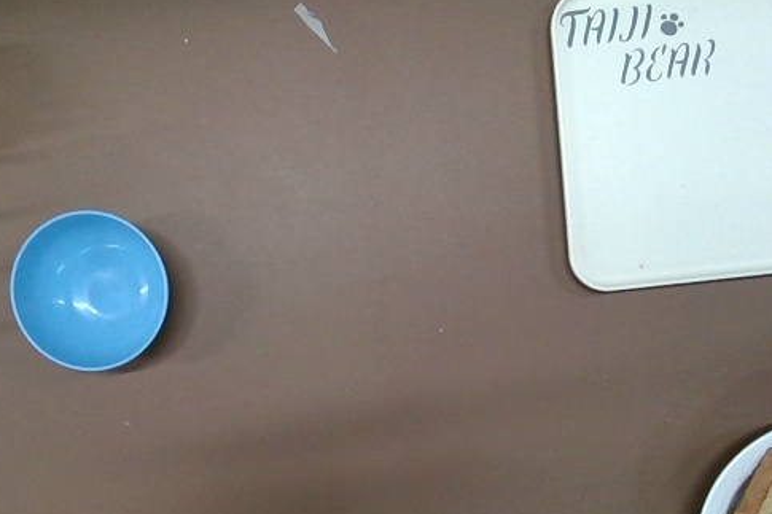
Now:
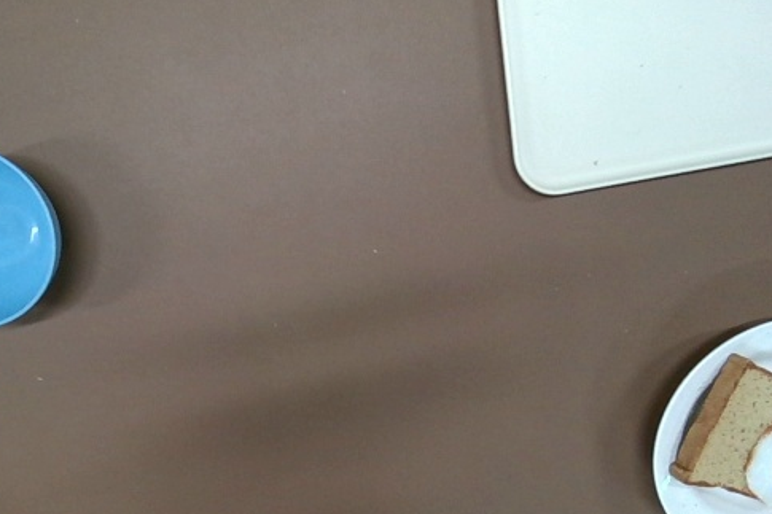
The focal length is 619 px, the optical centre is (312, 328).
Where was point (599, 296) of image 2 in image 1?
[643, 385]
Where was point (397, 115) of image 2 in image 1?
[467, 214]
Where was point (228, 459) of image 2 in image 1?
[291, 511]
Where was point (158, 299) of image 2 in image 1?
[244, 358]
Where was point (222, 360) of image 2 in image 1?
[295, 418]
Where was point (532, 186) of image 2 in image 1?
[584, 283]
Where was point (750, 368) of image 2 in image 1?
out of view
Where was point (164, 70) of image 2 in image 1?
[271, 164]
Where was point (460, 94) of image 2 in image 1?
[523, 200]
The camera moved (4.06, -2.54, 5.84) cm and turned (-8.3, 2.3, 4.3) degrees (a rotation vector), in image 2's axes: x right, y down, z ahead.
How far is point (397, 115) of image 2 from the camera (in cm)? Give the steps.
In image 1: (467, 214)
Lens distortion: small
With the camera's turn undone = (467, 214) rotated by (8.3, -2.3, -4.3) degrees = (434, 109)
Parallax in x = 434 - 397 = 37 px
Pixels from centre = 434 - 312 = 122 px
Depth = (focal length · move right - pixels from centre · move ahead) / parallax = (619 · 4.06 - 122 · 5.84) / 37 = (2513.14 - 712.48) / 37 = 1800.66 / 37 = 48.7 cm
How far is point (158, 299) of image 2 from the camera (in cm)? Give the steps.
In image 1: (244, 358)
Lens distortion: small
With the camera's turn undone = (244, 358) rotated by (8.3, -2.3, -4.3) degrees = (218, 274)
Parallax in x = 218 - 158 = 60 px
Pixels from centre = 218 - 312 = -94 px
Depth = (focal length · move right - pixels from centre · move ahead) / parallax = (619 · 4.06 - (-94) · 5.84) / 60 = (2513.14 - (-548.96)) / 60 = 3062.1 / 60 = 51.0 cm
